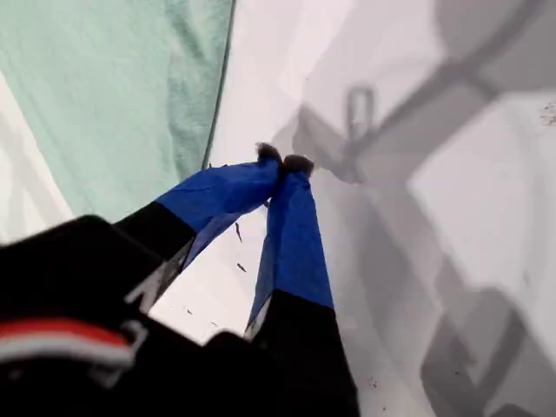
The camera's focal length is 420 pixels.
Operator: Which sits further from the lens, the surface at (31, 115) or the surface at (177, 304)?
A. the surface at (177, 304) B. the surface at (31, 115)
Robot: B
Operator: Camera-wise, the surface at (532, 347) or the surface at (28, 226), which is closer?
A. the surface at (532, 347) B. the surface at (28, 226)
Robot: A
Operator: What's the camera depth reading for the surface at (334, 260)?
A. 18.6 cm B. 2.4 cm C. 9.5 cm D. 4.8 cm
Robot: A
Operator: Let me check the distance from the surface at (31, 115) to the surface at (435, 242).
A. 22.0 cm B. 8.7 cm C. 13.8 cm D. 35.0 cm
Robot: D
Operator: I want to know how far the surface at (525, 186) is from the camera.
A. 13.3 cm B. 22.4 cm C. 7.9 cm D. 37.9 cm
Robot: A
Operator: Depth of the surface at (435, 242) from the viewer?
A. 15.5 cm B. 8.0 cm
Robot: A
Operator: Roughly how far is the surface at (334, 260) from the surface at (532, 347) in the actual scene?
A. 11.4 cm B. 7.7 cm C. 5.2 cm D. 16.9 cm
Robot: B
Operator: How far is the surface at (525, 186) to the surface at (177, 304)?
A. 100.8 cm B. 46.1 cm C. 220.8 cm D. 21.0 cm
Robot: D
